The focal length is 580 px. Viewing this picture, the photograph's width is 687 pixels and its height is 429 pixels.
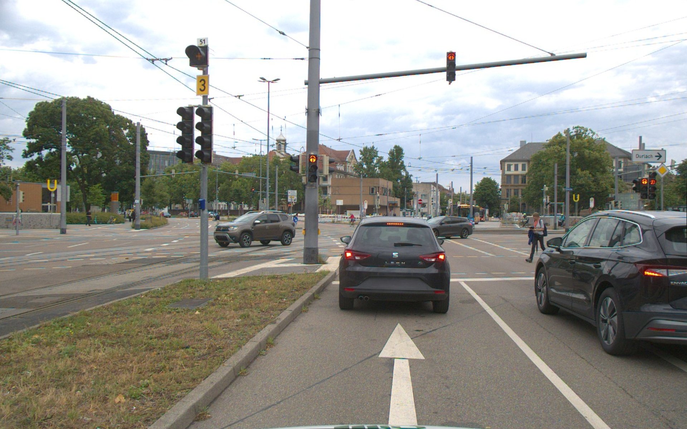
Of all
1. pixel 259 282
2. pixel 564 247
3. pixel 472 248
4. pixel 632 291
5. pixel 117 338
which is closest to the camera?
pixel 632 291

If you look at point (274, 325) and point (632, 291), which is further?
point (274, 325)

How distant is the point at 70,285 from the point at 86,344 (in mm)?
6823

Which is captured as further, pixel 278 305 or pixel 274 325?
pixel 278 305

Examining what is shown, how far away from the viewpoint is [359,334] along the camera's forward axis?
729cm

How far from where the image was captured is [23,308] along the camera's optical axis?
30.4 feet

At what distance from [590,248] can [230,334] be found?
467 cm

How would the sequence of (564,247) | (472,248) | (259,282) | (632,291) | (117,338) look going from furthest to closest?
(472,248)
(259,282)
(564,247)
(117,338)
(632,291)

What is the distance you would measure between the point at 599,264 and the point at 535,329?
1302 mm

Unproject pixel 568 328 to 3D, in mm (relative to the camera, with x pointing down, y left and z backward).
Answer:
(1543, -3030, -7979)

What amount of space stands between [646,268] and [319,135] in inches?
490

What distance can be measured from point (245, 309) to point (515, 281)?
771cm

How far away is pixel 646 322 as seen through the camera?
6009mm

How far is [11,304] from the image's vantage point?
380 inches

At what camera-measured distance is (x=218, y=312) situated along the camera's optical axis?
8.13 m

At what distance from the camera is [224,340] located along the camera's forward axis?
6.42 m

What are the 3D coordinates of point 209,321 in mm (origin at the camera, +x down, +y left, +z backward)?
(1300, 1713, -7113)

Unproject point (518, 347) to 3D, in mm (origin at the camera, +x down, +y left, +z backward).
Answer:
(1517, -1977, -6749)

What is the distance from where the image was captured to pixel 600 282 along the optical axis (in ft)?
23.1

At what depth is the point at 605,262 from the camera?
7023 mm

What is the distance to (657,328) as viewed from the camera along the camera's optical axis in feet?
18.7

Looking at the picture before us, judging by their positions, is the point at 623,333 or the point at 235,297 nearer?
the point at 623,333

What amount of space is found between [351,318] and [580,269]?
3.18m
